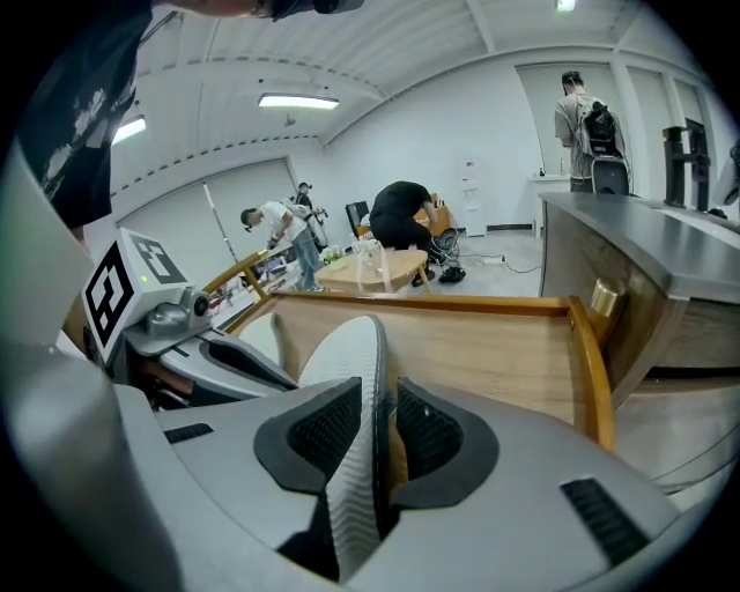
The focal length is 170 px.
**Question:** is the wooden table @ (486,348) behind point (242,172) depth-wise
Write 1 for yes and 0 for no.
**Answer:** 0

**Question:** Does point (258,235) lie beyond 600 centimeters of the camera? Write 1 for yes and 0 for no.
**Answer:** 0

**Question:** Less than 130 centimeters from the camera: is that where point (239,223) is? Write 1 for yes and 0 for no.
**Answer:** 0

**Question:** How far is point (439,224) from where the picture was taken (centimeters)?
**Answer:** That's 266.6 centimeters.

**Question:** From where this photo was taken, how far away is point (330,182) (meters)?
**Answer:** Around 3.657 meters.

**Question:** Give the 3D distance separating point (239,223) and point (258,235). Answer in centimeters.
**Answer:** Best guess: 42.0 centimeters.

